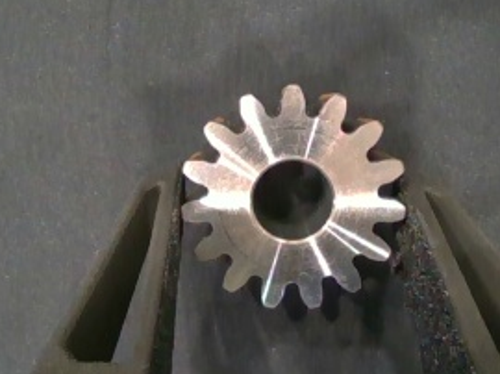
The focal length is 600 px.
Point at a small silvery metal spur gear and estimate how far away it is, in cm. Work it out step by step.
Pixel: (293, 206)
Edge pixels: (294, 86), (294, 282)
Size in pixels = 282 - 86 = 196 px
Actual size ≈ 3.9 cm
Distance = focal length * actual size / size in pixels = 600 * 3.9 / 196 = 11.9 cm
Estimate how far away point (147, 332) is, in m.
0.081
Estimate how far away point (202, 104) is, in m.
0.133
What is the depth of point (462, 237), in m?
0.103
